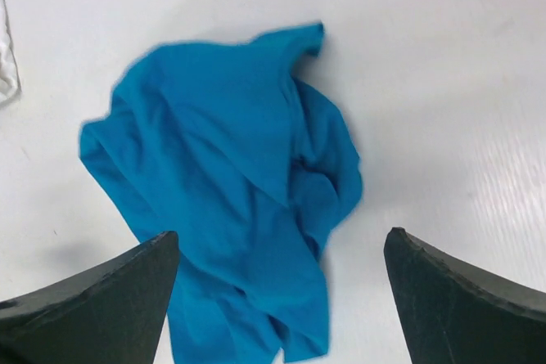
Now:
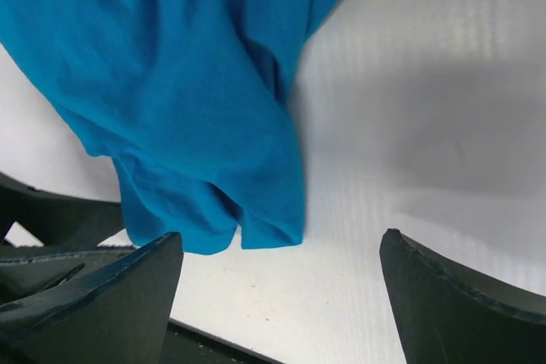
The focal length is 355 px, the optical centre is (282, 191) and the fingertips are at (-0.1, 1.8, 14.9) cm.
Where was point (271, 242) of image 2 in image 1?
[305, 355]
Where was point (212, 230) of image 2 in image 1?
[267, 348]
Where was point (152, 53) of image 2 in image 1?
[253, 241]
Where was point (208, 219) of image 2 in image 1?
[265, 341]
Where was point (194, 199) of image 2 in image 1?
[258, 328]
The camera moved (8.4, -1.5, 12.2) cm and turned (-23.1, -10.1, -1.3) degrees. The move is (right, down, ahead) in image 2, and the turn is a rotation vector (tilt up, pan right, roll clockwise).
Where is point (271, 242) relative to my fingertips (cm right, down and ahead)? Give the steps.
Same point in image 1: (305, 355)
Lens distortion: small
With the camera's turn undone = (305, 355) rotated by (23.1, 10.1, 1.3) degrees = (363, 204)
Parallax in x = 363 - 271 = 92 px
Pixels from centre = 363 - 282 = 81 px
Depth = (focal length · move right - pixels from centre · move ahead) / parallax = (355 · 8.4 - 81 · 12.2) / 92 = (2982 - 988.2) / 92 = 1993.8 / 92 = 21.7 cm
Right of the camera = (x - centre x) · depth / focal length = (271 - 282) · 21.7 / 355 = -0.7 cm
Down from the camera = (y - centre y) · depth / focal length = (242 - 191) · 21.7 / 355 = 3.1 cm
Offset = (right, down, depth) - fingertips = (-0.7, 3.1, 21.7) - (-0.1, 1.8, 14.9) = (-0.6, 1.3, 6.8) cm
Would the fingertips close on that exact spot? no
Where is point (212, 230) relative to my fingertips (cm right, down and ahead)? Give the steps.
Same point in image 1: (267, 348)
Lens distortion: small
With the camera's turn undone = (267, 348) rotated by (23.1, 10.1, 1.3) degrees = (328, 196)
Parallax in x = 328 - 212 = 116 px
Pixels from centre = 328 - 282 = 46 px
Depth = (focal length · move right - pixels from centre · move ahead) / parallax = (355 · 8.4 - 46 · 12.2) / 116 = (2982 - 561.2) / 116 = 2420.8 / 116 = 20.9 cm
Right of the camera = (x - centre x) · depth / focal length = (212 - 282) · 20.9 / 355 = -4.1 cm
Down from the camera = (y - centre y) · depth / focal length = (230 - 191) · 20.9 / 355 = 2.3 cm
Offset = (right, down, depth) - fingertips = (-4.1, 2.3, 20.9) - (-0.1, 1.8, 14.9) = (-4.0, 0.5, 6.0) cm
Would the fingertips close on that exact spot? no
